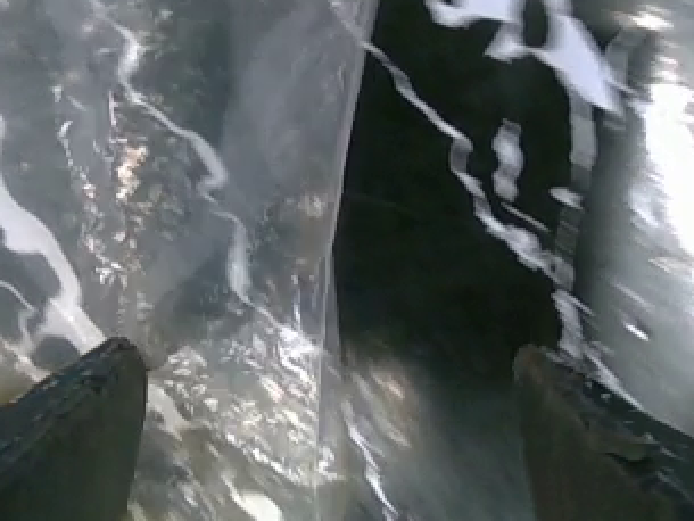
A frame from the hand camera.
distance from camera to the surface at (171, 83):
14.9 cm
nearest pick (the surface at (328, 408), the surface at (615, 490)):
The surface at (615, 490)
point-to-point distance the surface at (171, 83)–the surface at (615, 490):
9.6 cm
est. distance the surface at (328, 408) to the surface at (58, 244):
5.8 cm
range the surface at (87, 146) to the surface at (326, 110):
4.3 cm
